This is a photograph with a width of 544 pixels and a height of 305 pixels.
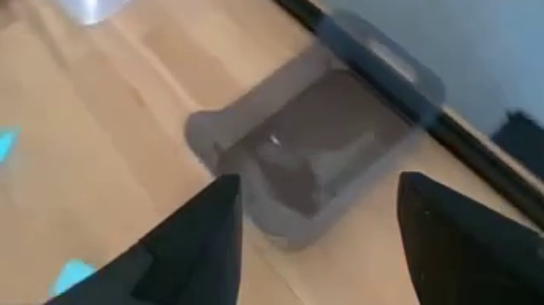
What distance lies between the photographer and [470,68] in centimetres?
150.6

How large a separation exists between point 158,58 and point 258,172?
185 millimetres

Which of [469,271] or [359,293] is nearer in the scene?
[469,271]

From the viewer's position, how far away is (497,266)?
2.71 inches

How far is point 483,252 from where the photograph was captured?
72mm

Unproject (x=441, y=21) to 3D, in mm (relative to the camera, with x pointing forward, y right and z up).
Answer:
(1584, 538, 419)

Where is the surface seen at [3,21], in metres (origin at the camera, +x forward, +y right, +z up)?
(0.614, -0.333, 0.163)

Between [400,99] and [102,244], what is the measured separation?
31.7 centimetres

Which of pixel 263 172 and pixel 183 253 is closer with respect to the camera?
pixel 183 253

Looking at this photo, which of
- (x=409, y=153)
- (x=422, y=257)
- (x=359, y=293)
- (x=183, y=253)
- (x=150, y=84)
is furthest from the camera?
(x=150, y=84)

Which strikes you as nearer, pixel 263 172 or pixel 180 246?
pixel 180 246

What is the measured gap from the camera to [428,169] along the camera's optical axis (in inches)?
18.91

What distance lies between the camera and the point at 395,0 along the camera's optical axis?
5.351 ft

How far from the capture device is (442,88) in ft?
1.409

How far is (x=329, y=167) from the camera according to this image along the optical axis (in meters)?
0.493

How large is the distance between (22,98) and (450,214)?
57.5 centimetres

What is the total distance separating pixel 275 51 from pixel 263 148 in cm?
12.2

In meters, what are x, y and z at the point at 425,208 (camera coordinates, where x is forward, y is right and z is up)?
(0.091, 0.027, -0.010)

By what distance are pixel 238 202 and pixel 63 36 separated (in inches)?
22.67

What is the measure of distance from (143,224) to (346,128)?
0.218 metres

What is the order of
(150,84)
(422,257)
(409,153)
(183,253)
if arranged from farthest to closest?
1. (150,84)
2. (409,153)
3. (422,257)
4. (183,253)

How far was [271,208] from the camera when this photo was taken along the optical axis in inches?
18.80

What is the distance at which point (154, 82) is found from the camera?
0.556m
